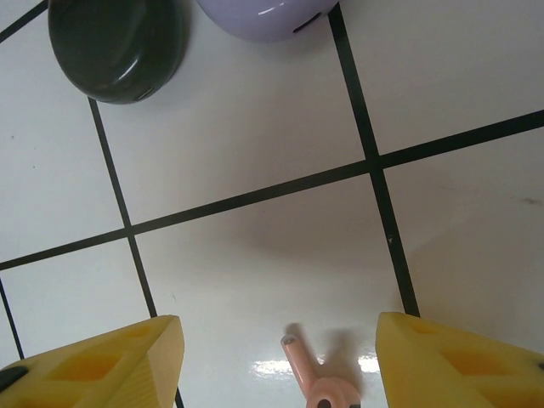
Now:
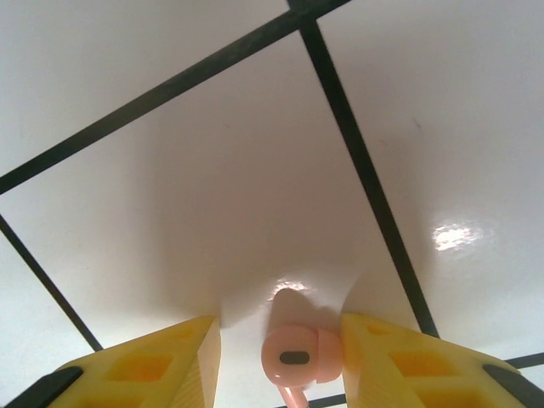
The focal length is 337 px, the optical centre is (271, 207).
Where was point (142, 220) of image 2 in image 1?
[58, 304]
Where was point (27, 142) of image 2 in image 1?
[19, 249]
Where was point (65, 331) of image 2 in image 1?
[13, 354]
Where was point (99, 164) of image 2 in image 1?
[45, 270]
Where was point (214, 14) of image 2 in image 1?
[97, 220]
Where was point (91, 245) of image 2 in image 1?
[35, 309]
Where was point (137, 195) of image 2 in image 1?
[58, 290]
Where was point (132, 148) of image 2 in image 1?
[59, 267]
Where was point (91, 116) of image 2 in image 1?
[46, 247]
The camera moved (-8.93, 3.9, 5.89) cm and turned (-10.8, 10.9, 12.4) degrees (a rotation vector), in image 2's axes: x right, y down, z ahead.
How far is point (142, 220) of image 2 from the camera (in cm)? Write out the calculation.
In image 1: (58, 304)
Lens distortion: small
With the camera's turn undone = (58, 304) rotated by (10.8, -10.9, -12.4) degrees = (-7, 301)
Disparity in x = -7 − 142 = -149 px
Pixels from centre = -7 − 271 = -278 px
Depth = (focal length × move right − pixels from centre × move ahead) / disparity = (337 × (-8.93) − (-278) × 5.89) / (-149) = (-3009.41 − (-1637.42)) / (-149) = -1371.99 / (-149) = 9.2 cm
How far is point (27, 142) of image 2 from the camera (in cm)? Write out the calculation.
In image 1: (19, 249)
Lens distortion: small
With the camera's turn undone = (19, 249) rotated by (10.8, -10.9, -12.4) degrees = (-79, 256)
Disparity in y = 256 − 142 = 114 px
Pixels from centre = 256 − 207 = 49 px
Depth = (focal length × move down − pixels from centre × move ahead) / disparity = (337 × 3.9 − 49 × 5.89) / 114 = (1314.3 − 288.61) / 114 = 1025.69 / 114 = 9.0 cm
